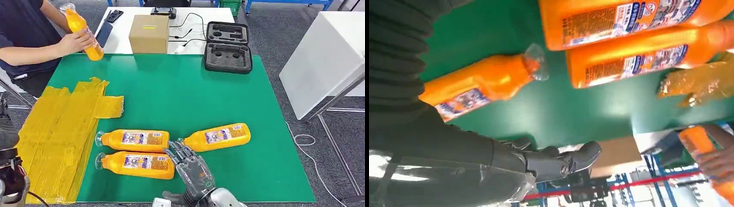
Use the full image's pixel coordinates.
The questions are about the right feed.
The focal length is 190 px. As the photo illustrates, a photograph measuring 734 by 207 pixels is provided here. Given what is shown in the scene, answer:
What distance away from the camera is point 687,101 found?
0.571 meters

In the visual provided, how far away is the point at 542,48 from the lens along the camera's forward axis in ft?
1.067

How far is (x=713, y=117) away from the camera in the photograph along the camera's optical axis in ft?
2.332

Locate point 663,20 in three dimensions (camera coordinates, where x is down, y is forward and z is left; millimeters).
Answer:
(-104, 228, -138)

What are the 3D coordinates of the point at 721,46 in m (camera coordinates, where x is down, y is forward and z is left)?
(-0.093, 0.297, -0.273)

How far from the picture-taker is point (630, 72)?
298 millimetres

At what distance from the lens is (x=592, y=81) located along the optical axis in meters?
0.290

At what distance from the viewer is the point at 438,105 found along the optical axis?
31.2cm

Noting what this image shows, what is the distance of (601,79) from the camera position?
0.967ft

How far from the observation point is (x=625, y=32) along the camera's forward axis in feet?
0.772

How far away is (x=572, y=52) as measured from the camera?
10.62 inches
